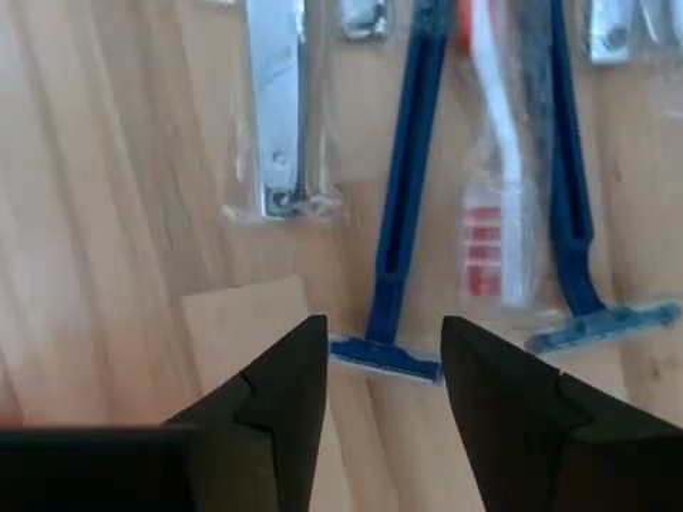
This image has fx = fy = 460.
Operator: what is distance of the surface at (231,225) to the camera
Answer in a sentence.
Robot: Judging by eye, the surface at (231,225) is 5.7 inches from the camera.
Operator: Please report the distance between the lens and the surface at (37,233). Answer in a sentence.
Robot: The camera is separated from the surface at (37,233) by 6.0 inches.
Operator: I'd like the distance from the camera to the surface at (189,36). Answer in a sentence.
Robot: The estimated depth of the surface at (189,36) from the camera is 5.4 inches.
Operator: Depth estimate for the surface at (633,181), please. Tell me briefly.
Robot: The surface at (633,181) is at a depth of 5.1 inches.
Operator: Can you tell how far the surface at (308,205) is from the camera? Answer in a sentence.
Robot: Along the camera's viewing axis, the surface at (308,205) is 5.5 inches out.
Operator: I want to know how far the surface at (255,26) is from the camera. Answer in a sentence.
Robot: The camera sees the surface at (255,26) at a depth of 5.0 inches.
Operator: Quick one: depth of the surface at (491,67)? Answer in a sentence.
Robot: Looking through the camera, the surface at (491,67) is about 4.9 inches away.
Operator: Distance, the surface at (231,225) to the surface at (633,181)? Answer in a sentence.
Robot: A string stretched from the surface at (231,225) to the surface at (633,181) would measure 4.7 inches.
